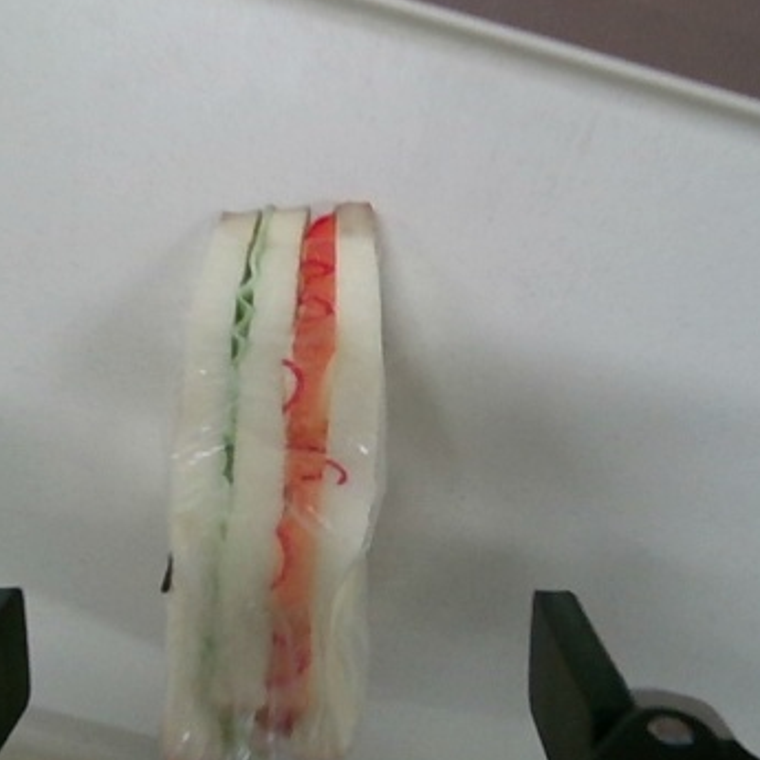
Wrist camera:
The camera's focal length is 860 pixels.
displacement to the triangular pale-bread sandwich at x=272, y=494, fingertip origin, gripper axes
0.6 centimetres left; 0.8 centimetres up; 3.6 centimetres forward.
